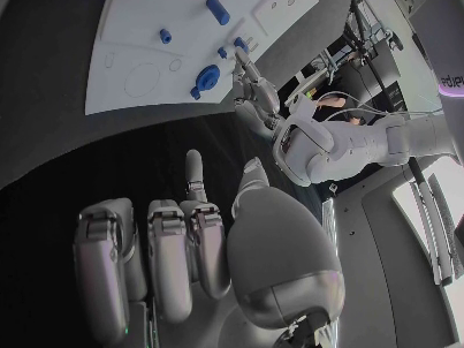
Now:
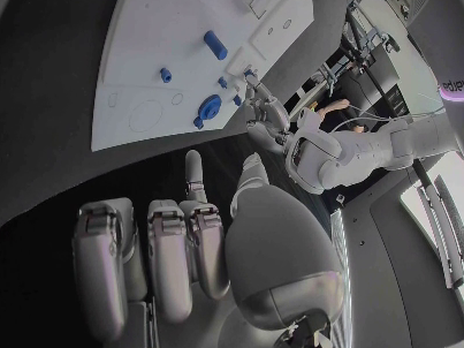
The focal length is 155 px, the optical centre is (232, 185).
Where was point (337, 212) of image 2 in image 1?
[329, 201]
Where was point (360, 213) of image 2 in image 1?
[352, 204]
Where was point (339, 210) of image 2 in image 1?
[330, 199]
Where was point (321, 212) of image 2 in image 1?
[314, 200]
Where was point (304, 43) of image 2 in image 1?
[307, 24]
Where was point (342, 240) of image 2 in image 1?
[333, 229]
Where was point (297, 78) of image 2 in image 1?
[298, 60]
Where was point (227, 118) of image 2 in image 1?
[225, 92]
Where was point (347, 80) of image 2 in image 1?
[348, 69]
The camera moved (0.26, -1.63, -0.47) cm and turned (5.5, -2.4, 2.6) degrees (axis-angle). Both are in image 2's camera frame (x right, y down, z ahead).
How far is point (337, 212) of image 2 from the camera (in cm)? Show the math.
In image 1: (329, 201)
Lens distortion: too large to triangulate
Depth by eye ≈ 280.2 cm
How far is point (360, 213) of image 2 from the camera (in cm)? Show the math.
In image 1: (352, 204)
Lens distortion: too large to triangulate
Depth by eye ≈ 222.2 cm
